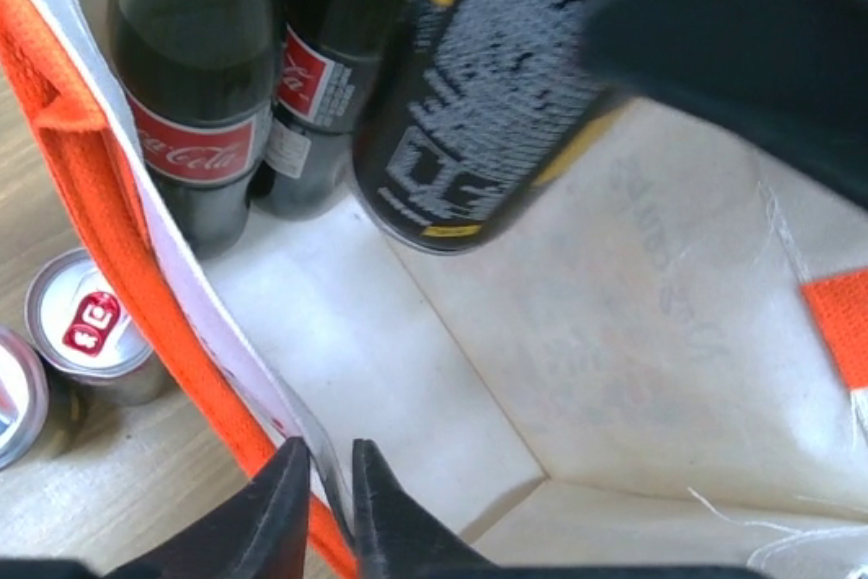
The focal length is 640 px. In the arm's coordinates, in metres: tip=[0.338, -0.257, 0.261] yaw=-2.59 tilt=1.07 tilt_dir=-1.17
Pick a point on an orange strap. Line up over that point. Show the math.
Orange strap: pixel (79, 144)
Going straight down, the gripper lands at: (243, 470)
Gap right in the picture ≈ -0.059 m
Gap up in the picture ≈ 0.069 m
Picture right, in the arm's axes = (cos(yaw), sin(yaw)) = (cos(-2.59), sin(-2.59)) = (-0.852, -0.524)
Picture up, in the arm's axes = (-sin(yaw), cos(yaw)) = (0.524, -0.852)
Move = gap right × picture right + gap up × picture up = -0.059 × (-0.852, -0.524) + 0.069 × (0.524, -0.852) = (0.086, -0.028) m
New position = tip + move = (0.338, -0.257) + (0.086, -0.028) = (0.424, -0.285) m
Length of the move = √(0.086² + (-0.028)²) = 0.090 m
Lined up already (within 0.02 m)? 0.090 ≥ 0.02, so no
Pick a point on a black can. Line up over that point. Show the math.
Black can: pixel (485, 110)
Going straight down, the gripper lands at: (243, 470)
Gap right in the picture ≈ 0.024 m
Gap up in the picture ≈ 0.067 m
Picture right, in the arm's axes = (cos(yaw), sin(yaw)) = (cos(-2.59), sin(-2.59)) = (-0.852, -0.524)
Picture up, in the arm's axes = (-sin(yaw), cos(yaw)) = (0.524, -0.852)
Move = gap right × picture right + gap up × picture up = 0.024 × (-0.852, -0.524) + 0.067 × (0.524, -0.852) = (0.015, -0.070) m
New position = tip + move = (0.338, -0.257) + (0.015, -0.070) = (0.353, -0.327) m
Length of the move = √(0.015² + (-0.070)²) = 0.072 m
Lined up already (within 0.02 m)? 0.072 ≥ 0.02, so no
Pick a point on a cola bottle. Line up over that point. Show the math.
Cola bottle: pixel (194, 36)
Going straight down, the gripper lands at: (243, 470)
Gap right in the picture ≈ -0.036 m
Gap up in the picture ≈ 0.124 m
Picture right, in the arm's axes = (cos(yaw), sin(yaw)) = (cos(-2.59), sin(-2.59)) = (-0.852, -0.524)
Picture up, in the arm's axes = (-sin(yaw), cos(yaw)) = (0.524, -0.852)
Move = gap right × picture right + gap up × picture up = -0.036 × (-0.852, -0.524) + 0.124 × (0.524, -0.852) = (0.096, -0.087) m
New position = tip + move = (0.338, -0.257) + (0.096, -0.087) = (0.434, -0.344) m
Length of the move = √(0.096² + (-0.087)²) = 0.130 m
Lined up already (within 0.02 m)? 0.130 ≥ 0.02, so no
